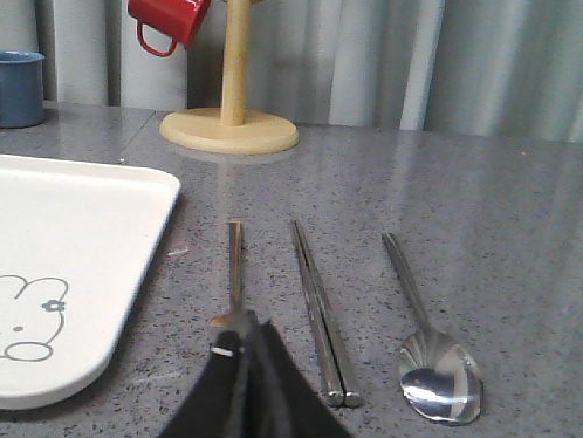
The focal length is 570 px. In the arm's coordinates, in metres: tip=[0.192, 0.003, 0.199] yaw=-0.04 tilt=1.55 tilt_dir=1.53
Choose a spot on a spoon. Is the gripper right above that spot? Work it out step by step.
Spoon: at (436, 369)
Where the gripper would land: below the image
Gap right in the image ≈ 0.088 m
Gap up in the image ≈ 0.125 m
Image right, in the arm's axes = (cos(yaw), sin(yaw)) = (cos(-0.04), sin(-0.04)) = (0.999, -0.040)
Image up, in the arm's axes = (-sin(yaw), cos(yaw)) = (0.040, 0.999)
Move = gap right × image right + gap up × image up = 0.088 × (0.999, -0.040) + 0.125 × (0.040, 0.999) = (0.093, 0.121) m
New position = tip + move = (0.192, 0.003) + (0.093, 0.121) = (0.285, 0.124) m
Length of the move = √(0.093² + 0.121²) = 0.153 m
Lined up (within 0.02 m)? 0.153 ≥ 0.02, so no
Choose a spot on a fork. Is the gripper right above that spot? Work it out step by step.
Fork: at (234, 259)
Where the gripper would land: below the image
Gap right in the image ≈ -0.006 m
Gap up in the image ≈ 0.224 m
Image right, in the arm's axes = (cos(yaw), sin(yaw)) = (cos(-0.04), sin(-0.04)) = (0.999, -0.040)
Image up, in the arm's axes = (-sin(yaw), cos(yaw)) = (0.040, 0.999)
Move = gap right × image right + gap up × image up = -0.006 × (0.999, -0.040) + 0.224 × (0.040, 0.999) = (0.003, 0.224) m
New position = tip + move = (0.192, 0.003) + (0.003, 0.224) = (0.195, 0.227) m
Length of the move = √(0.003² + 0.224²) = 0.224 m
Lined up (within 0.02 m)? 0.224 ≥ 0.02, so no
